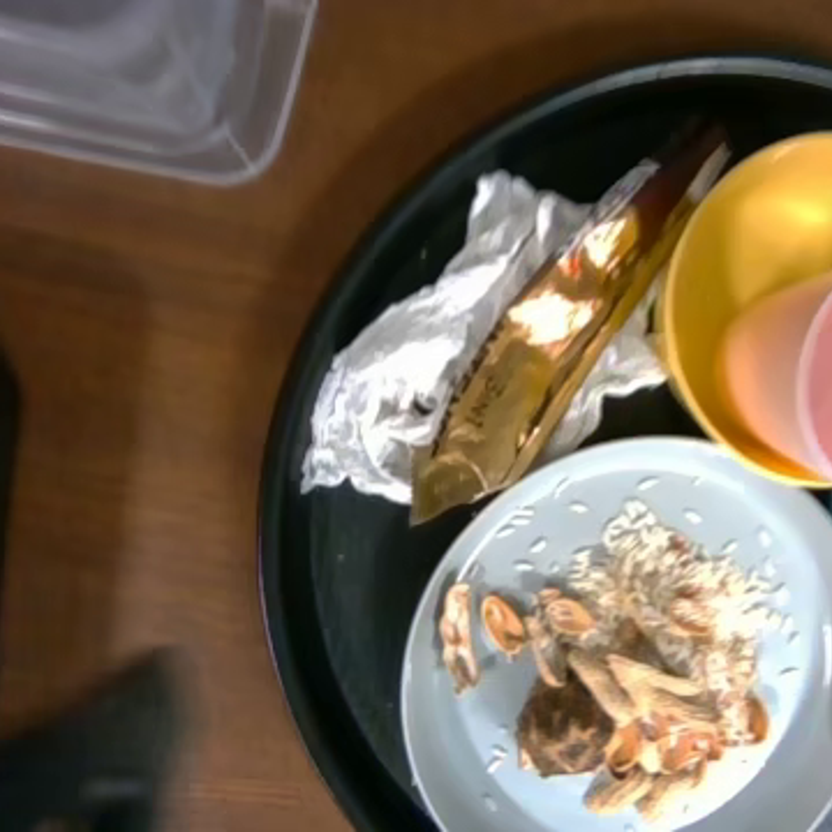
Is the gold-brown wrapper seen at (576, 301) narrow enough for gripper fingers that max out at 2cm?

No

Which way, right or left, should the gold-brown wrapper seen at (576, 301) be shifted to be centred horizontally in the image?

Left

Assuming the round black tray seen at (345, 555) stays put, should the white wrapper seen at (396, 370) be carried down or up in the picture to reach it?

Down

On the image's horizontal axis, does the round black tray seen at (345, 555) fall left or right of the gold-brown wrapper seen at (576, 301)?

Left

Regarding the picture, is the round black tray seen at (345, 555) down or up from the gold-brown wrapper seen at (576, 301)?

Down

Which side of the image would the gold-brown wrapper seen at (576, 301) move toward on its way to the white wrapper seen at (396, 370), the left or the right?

Left

